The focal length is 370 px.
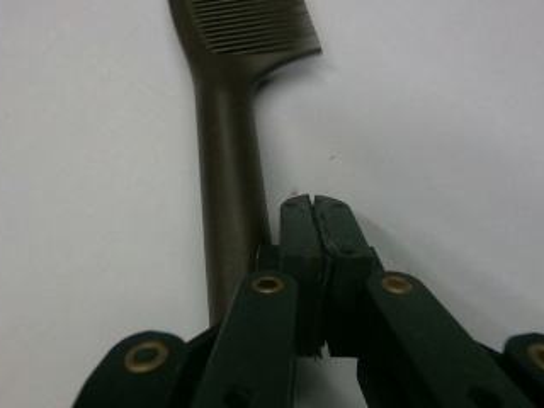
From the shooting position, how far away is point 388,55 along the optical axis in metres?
0.131

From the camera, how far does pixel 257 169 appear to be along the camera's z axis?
0.379 ft

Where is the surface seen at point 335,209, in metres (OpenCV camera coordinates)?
(0.015, 0.001, 0.085)

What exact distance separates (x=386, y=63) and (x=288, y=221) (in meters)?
0.079

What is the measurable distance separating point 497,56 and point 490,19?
16mm

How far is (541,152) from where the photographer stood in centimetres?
11.3

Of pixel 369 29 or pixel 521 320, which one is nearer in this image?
pixel 521 320

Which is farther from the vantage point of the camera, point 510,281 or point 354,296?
point 510,281

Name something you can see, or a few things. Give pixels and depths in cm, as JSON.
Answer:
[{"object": "comb", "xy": [230, 153], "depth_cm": 11.4}]

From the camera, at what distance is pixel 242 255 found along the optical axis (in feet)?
0.299

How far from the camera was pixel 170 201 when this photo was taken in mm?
123

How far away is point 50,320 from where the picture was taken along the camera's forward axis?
0.115m

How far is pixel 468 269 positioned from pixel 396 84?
6.6 centimetres

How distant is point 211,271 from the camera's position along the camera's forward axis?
93 mm

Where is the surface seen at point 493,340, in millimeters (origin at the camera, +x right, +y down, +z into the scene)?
(60, 37, 98)

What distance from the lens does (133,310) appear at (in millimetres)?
113

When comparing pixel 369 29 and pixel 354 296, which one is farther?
pixel 369 29
